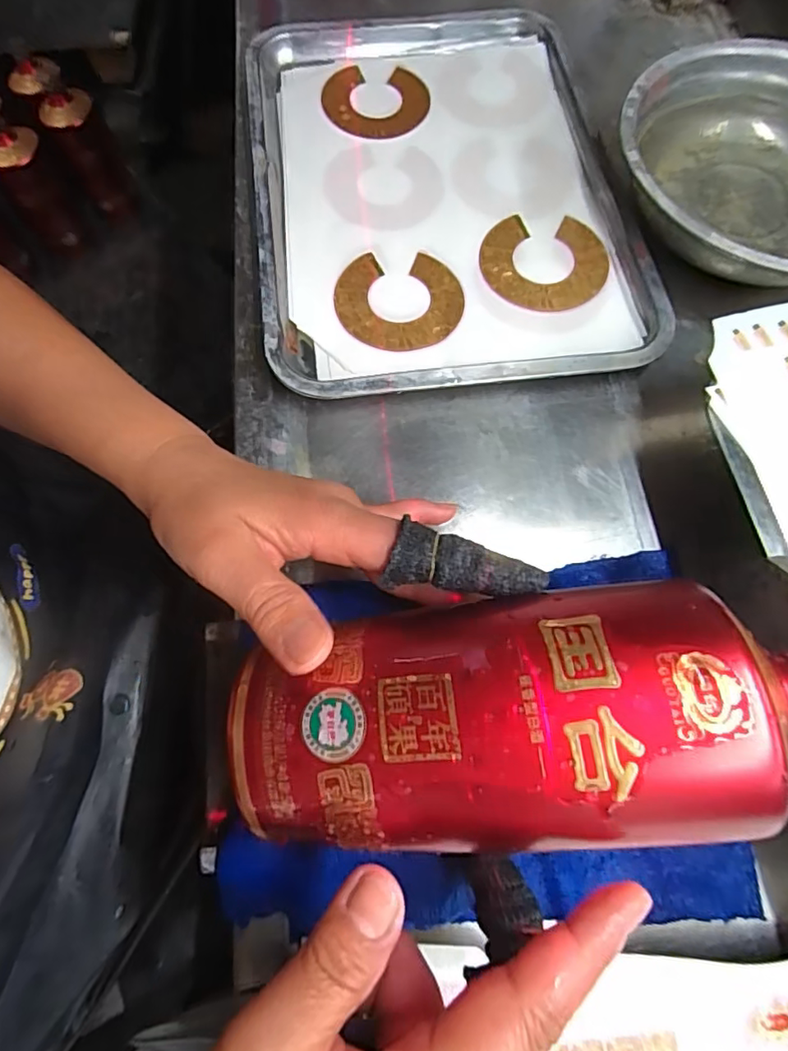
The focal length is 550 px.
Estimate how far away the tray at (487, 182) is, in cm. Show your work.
Endpoints: (261, 298), (671, 301)
True span ≈ 29.3 cm
Span in the image = sqrt((671 - 261)^2 + (301 - 298)^2) = 410 px
Depth = focal length * true span / span in the image = 550 * 29.3 / 410 = 39.3 cm
